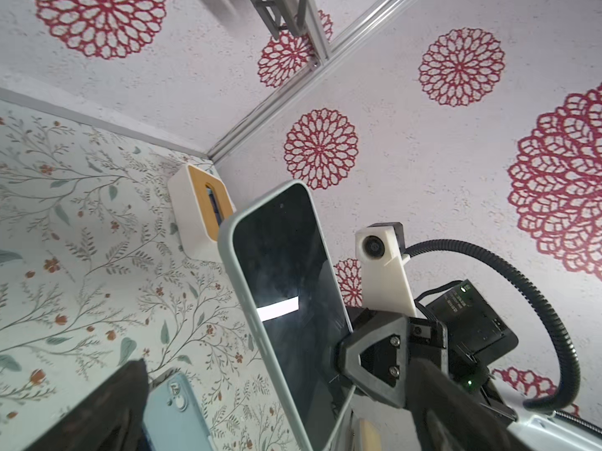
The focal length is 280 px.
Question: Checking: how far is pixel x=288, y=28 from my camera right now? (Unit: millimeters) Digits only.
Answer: 425

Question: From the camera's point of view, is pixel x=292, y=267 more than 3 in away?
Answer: Yes

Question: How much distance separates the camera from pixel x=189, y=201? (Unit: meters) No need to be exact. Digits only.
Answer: 0.52

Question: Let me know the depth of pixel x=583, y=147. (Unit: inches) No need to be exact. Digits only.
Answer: 25

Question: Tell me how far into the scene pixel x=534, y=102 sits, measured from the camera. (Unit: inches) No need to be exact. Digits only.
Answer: 25

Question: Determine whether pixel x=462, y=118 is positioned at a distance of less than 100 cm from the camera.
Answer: Yes

